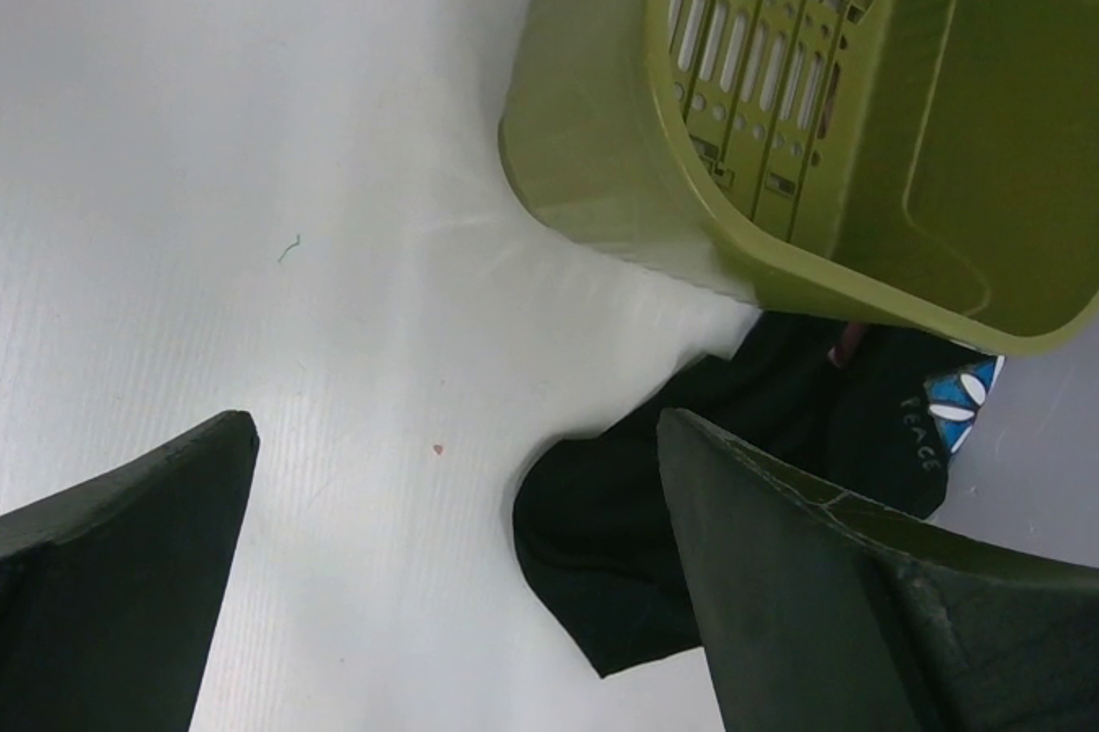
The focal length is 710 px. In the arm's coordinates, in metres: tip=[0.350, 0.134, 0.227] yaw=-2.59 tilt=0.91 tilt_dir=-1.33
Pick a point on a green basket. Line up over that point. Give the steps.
Green basket: pixel (830, 127)
Where the gripper would land: (296, 359)
Gap right in the image ~ 0.330 m
Gap up in the image ~ 0.142 m
Image right, in the arm's axes = (cos(yaw), sin(yaw)) = (cos(-2.59), sin(-2.59)) = (-0.852, -0.524)
Image up, in the arm's axes = (-sin(yaw), cos(yaw)) = (0.524, -0.852)
Move = gap right * image right + gap up * image up = 0.330 * (-0.852, -0.524) + 0.142 * (0.524, -0.852) = (-0.207, -0.294) m
Target = tip + move = (0.350, 0.134) + (-0.207, -0.294) = (0.143, -0.160) m
Length of the move = sqrt((-0.207)**2 + (-0.294)**2) = 0.360 m
Lined up before the move (within 0.02 m)? 0.360 >= 0.02, so no
